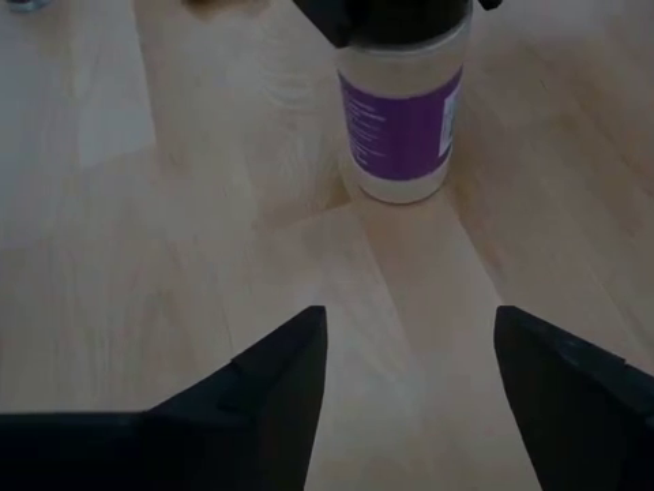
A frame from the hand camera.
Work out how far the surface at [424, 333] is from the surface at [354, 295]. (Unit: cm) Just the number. 3.4
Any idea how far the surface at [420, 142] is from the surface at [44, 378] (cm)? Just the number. 18.6
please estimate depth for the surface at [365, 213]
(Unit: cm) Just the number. 21.1
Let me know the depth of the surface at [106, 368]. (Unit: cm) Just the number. 19.7
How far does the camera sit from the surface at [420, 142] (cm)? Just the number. 16.5
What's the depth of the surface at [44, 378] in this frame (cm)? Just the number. 20.0
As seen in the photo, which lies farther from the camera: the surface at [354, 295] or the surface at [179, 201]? surface at [179, 201]
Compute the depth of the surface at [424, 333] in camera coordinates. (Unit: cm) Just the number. 18.2
